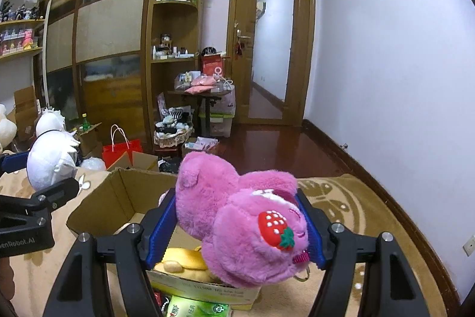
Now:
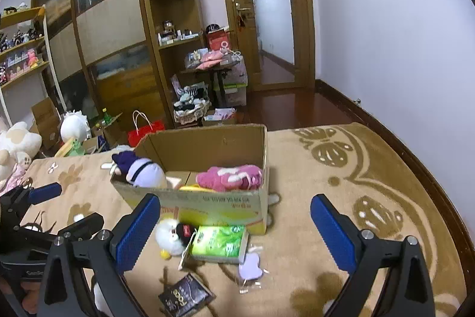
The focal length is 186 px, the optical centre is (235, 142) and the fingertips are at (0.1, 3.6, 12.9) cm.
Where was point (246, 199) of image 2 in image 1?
[240, 292]
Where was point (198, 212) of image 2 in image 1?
[172, 288]
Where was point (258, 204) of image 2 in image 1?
[252, 296]
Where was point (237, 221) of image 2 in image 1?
[221, 301]
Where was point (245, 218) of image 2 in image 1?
[232, 301]
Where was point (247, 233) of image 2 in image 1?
[231, 310]
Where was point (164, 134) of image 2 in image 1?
[137, 172]
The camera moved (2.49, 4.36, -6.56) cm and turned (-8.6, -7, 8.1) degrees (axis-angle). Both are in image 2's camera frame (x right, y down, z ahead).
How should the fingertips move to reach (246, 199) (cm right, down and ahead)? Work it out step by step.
Match in image 1: (240, 292)
Lens distortion: too large to triangulate
Depth by eye ≈ 20.5 cm
Right of the camera = (x − centre x) × depth / focal length = (246 − 235) × 20.5 / 186 = 1.2 cm
Down from the camera = (y − centre y) × depth / focal length = (199 − 142) × 20.5 / 186 = 6.3 cm
From the fingertips = (right, down, depth) − fingertips = (1.2, 6.3, 20.5) − (0.1, 3.6, 12.9) = (1.1, 2.7, 7.6) cm
If I closed now, would that point be between the fingertips? no
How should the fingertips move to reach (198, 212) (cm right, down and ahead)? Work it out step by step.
Match in image 1: (172, 288)
Lens distortion: too large to triangulate
Depth by eye ≈ 24.1 cm
Right of the camera ≈ -5.2 cm
Down from the camera ≈ 9.7 cm
From the fingertips = (right, down, depth) − fingertips = (-5.2, 9.7, 24.1) − (0.1, 3.6, 12.9) = (-5.3, 6.1, 11.2) cm
If I closed now, would that point be between the fingertips? no
